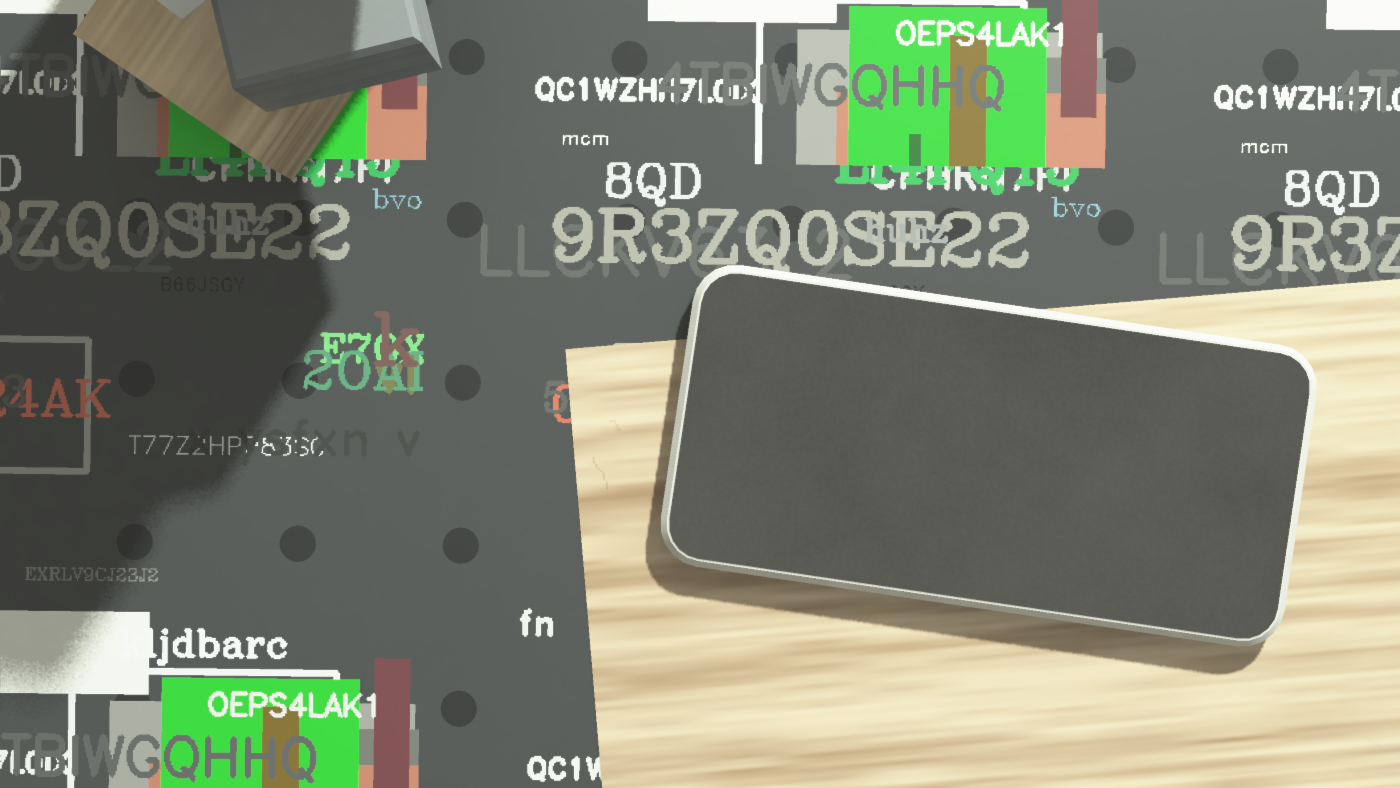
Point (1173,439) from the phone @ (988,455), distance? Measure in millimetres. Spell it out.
Forty-three millimetres.
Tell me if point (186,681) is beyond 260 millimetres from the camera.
Yes.
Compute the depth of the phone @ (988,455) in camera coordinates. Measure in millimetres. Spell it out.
Five hundred eighty-three millimetres.
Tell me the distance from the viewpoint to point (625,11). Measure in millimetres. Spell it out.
Five hundred ninety-one millimetres.
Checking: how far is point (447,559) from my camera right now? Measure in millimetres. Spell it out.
Five hundred ninety-one millimetres.
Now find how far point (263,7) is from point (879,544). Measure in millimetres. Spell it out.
One hundred ninety millimetres.
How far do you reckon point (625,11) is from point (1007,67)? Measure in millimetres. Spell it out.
Ninety-one millimetres.
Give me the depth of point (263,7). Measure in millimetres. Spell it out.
Five hundred two millimetres.
